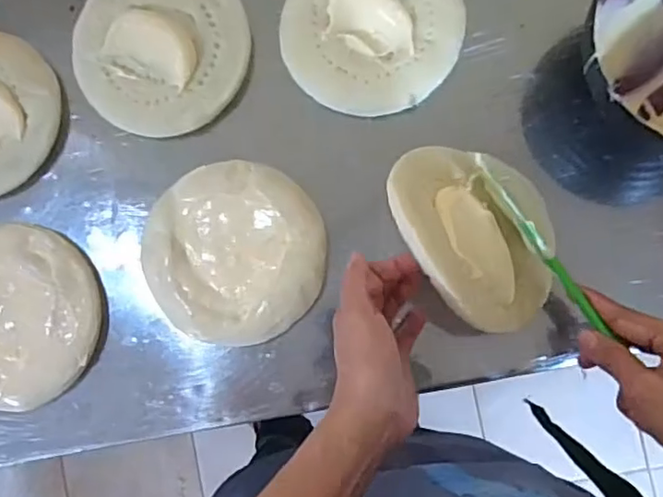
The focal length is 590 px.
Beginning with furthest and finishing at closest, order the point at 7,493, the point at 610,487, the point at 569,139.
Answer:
1. the point at 7,493
2. the point at 569,139
3. the point at 610,487

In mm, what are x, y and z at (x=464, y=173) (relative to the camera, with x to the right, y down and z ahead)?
(101, -57, 459)

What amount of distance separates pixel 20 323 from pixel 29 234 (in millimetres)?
74

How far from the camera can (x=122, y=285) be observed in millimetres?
487

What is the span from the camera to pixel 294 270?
0.469m

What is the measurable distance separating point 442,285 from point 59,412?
0.331 metres

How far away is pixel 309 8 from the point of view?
0.488m

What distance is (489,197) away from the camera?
44.6cm

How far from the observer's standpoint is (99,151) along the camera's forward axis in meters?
0.493

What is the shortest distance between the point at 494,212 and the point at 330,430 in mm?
211

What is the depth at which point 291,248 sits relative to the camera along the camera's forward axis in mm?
470

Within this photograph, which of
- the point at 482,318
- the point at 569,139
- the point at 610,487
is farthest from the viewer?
the point at 569,139

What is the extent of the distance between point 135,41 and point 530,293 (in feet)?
1.235

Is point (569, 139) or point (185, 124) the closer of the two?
point (185, 124)

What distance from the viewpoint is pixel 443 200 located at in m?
0.428

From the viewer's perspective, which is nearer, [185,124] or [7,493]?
[185,124]

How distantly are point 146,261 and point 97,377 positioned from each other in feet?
0.352

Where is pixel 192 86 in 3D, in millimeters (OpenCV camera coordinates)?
(-116, -135, 484)

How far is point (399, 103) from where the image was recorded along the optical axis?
48.2cm

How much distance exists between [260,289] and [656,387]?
274 mm

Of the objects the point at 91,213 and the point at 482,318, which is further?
the point at 91,213

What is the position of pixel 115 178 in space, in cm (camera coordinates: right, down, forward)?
(-18.6, -6.0, 49.5)

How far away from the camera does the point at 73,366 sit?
468mm
